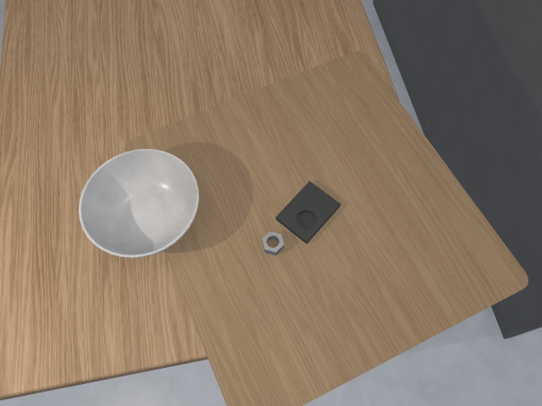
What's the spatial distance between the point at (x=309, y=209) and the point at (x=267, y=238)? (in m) 0.071 meters.
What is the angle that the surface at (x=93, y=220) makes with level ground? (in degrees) 62°.
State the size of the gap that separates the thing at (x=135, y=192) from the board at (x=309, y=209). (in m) 0.104 meters.
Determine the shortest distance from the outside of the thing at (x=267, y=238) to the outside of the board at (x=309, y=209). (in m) 0.015 meters.
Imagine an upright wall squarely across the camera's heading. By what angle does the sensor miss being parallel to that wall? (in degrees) 65°.
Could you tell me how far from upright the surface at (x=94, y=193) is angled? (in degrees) 24°.
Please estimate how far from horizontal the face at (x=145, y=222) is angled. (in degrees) 0°.
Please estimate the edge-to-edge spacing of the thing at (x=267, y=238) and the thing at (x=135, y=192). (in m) 0.090 meters.
